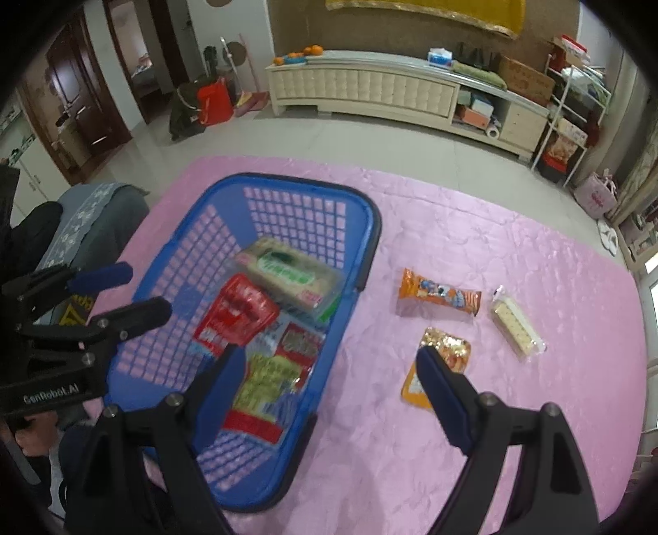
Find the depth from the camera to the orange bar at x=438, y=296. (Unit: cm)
26.3
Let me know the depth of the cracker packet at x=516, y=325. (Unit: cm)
25.1
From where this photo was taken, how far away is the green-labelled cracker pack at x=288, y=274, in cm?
23.4
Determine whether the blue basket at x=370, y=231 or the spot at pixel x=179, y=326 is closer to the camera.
blue basket at x=370, y=231
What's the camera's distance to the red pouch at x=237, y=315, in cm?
22.9
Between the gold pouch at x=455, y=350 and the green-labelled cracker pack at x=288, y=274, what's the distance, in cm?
20.2
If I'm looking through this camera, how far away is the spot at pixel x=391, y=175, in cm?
39.8
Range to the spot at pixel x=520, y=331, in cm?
24.7
